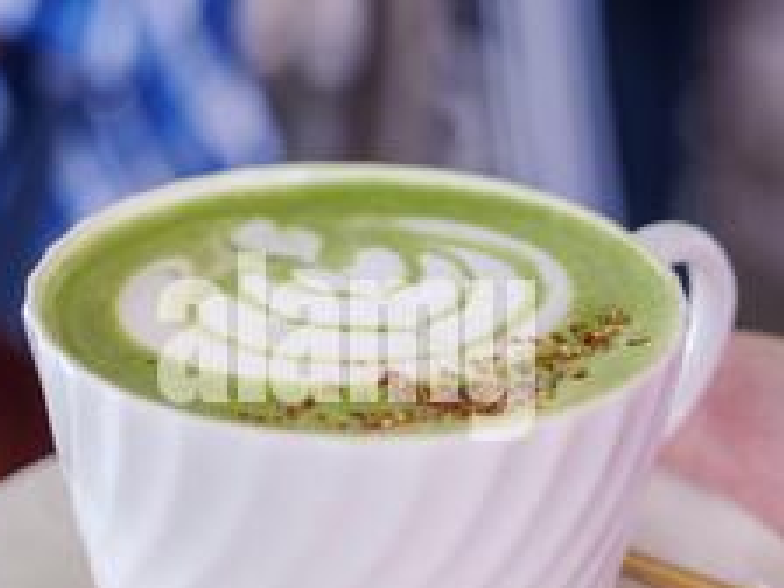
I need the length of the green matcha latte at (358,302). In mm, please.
101 mm
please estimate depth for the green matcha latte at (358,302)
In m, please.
0.507 m
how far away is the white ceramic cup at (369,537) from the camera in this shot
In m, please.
0.470 m
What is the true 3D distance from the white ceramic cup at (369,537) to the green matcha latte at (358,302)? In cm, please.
5.2 cm
